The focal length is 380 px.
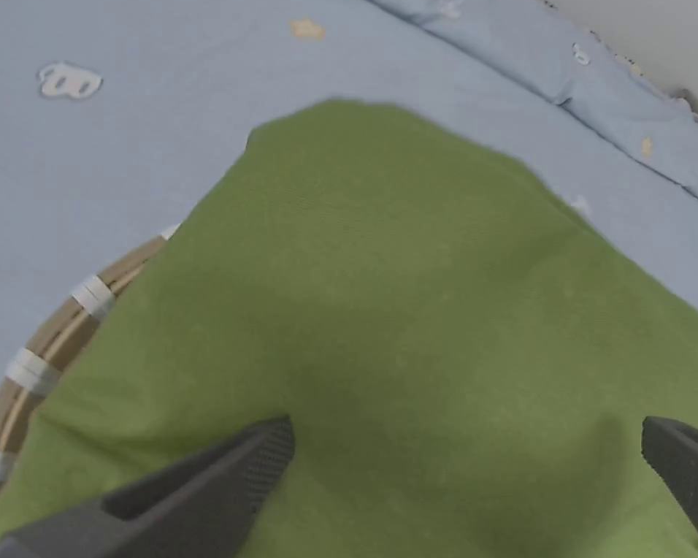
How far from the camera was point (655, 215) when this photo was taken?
14.80 inches

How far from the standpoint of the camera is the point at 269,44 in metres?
0.29

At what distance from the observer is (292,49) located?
0.29 metres

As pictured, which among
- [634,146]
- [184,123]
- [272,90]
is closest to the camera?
[184,123]

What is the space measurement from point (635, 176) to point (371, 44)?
0.40 metres

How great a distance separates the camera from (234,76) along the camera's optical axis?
10.16 inches

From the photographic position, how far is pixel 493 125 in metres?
0.33

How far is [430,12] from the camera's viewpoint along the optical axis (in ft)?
1.22

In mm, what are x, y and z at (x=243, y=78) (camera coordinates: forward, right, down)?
(260, -84, -142)

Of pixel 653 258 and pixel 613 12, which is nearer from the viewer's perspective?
pixel 653 258

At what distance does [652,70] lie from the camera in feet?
3.65

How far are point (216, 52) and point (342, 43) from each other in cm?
11.9

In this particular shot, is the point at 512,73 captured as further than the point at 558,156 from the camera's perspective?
Yes

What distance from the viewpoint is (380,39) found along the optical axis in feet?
1.12

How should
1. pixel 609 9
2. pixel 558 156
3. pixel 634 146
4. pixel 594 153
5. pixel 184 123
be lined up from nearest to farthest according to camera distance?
pixel 184 123 < pixel 558 156 < pixel 594 153 < pixel 634 146 < pixel 609 9

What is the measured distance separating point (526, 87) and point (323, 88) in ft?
0.95

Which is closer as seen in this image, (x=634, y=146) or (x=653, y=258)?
(x=653, y=258)

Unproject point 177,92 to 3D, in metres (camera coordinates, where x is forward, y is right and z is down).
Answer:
(0.237, -0.121, -0.119)

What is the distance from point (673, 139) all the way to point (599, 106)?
0.647 ft

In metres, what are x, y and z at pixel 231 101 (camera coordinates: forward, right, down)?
(0.247, -0.085, -0.117)

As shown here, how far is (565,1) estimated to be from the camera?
3.362 feet

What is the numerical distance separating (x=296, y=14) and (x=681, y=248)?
0.54 meters

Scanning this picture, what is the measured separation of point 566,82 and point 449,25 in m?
0.18
